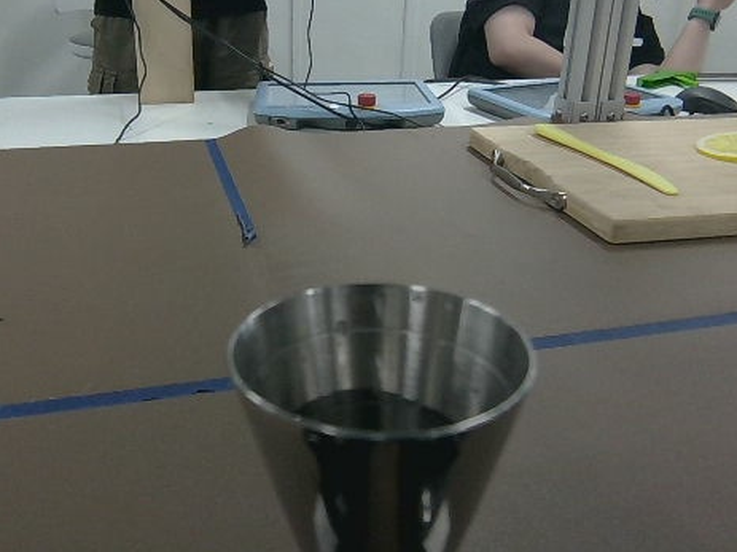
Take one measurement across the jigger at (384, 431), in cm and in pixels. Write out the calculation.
Physical size ≈ 5.8 cm
Endpoints: (253, 431), (508, 431)
Apparent size = 508 − 253 = 255 px
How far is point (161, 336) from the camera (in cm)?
37.5
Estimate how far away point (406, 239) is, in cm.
49.3
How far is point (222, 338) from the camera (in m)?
0.374
